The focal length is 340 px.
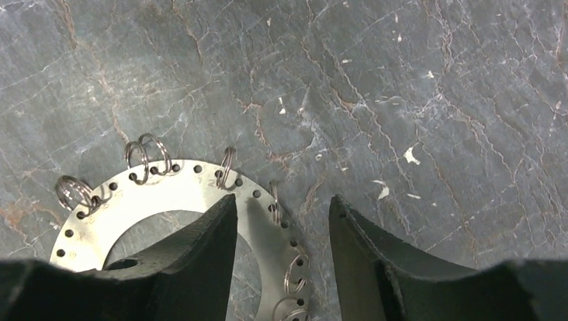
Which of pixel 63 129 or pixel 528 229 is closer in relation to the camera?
pixel 63 129

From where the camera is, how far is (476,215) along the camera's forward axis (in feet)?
0.63

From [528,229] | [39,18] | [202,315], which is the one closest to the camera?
[202,315]

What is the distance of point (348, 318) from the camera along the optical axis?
0.346 ft

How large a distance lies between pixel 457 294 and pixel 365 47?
6.29 inches

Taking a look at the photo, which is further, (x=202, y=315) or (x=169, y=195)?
(x=169, y=195)

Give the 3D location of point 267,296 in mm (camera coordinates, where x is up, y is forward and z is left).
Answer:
(-76, 186, 9)

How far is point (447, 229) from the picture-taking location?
19.1cm

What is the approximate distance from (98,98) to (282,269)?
0.13 meters

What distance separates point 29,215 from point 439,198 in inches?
8.78

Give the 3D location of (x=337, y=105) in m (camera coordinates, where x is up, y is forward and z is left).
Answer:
(0.030, 0.182, -0.029)

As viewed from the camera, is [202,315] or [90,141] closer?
[202,315]

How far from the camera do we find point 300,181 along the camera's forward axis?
183 mm

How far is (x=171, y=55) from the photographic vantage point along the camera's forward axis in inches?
6.88

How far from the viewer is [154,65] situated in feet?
0.57

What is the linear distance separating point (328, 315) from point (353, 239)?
11.6 centimetres

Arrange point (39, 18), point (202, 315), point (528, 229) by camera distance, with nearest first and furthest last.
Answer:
point (202, 315), point (39, 18), point (528, 229)

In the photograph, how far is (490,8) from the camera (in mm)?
184

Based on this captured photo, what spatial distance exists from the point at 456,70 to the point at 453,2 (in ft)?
0.12

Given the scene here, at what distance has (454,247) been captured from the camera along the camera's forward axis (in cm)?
19.2

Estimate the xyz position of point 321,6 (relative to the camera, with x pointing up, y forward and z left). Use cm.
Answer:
(8.2, 17.8, -2.0)

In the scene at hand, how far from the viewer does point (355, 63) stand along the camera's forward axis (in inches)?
7.13

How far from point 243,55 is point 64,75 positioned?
0.09 metres
